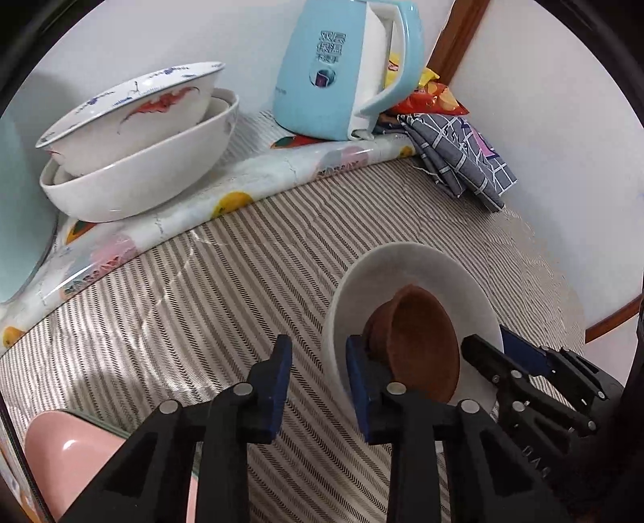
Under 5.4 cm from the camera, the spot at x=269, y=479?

No.

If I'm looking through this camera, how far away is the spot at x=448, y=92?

30.4 cm.

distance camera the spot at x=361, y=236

21.8 cm.

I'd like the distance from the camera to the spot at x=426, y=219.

25.8 cm.

